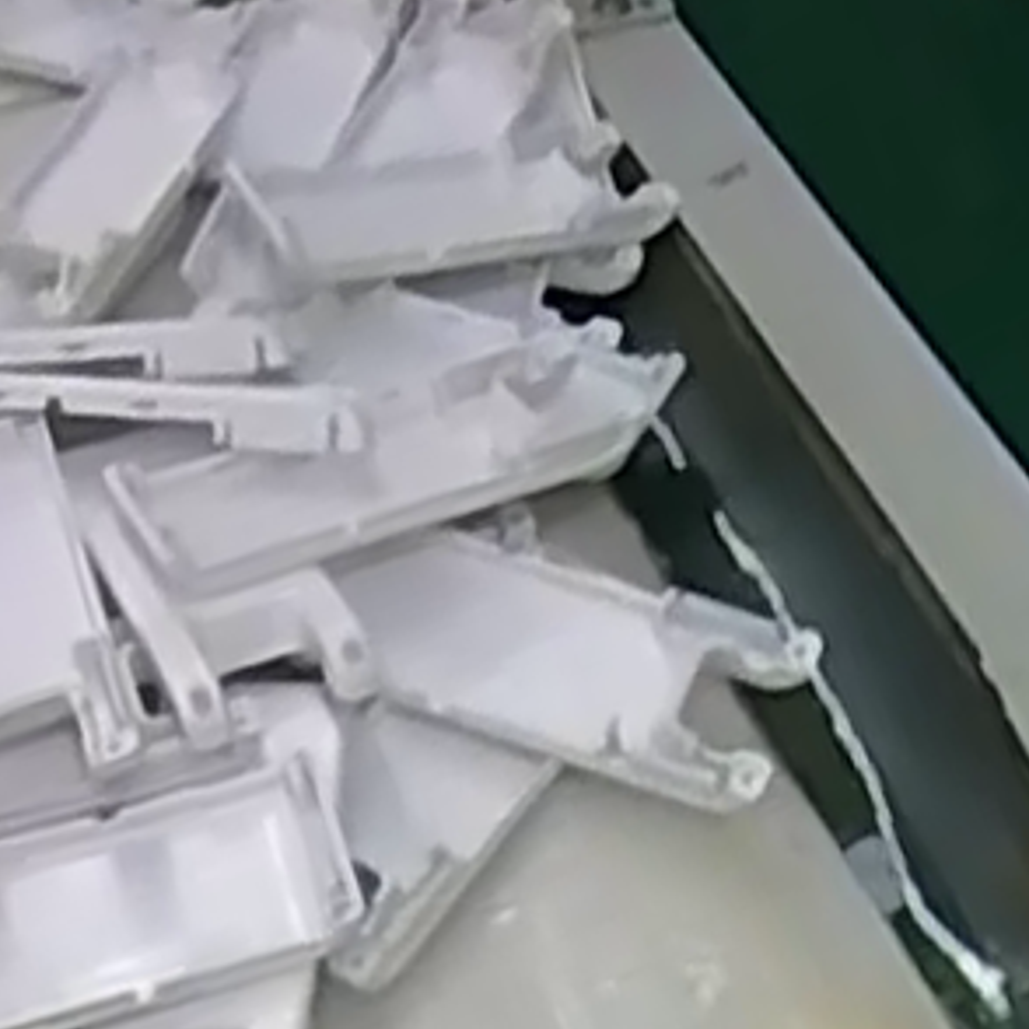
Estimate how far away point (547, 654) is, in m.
0.43
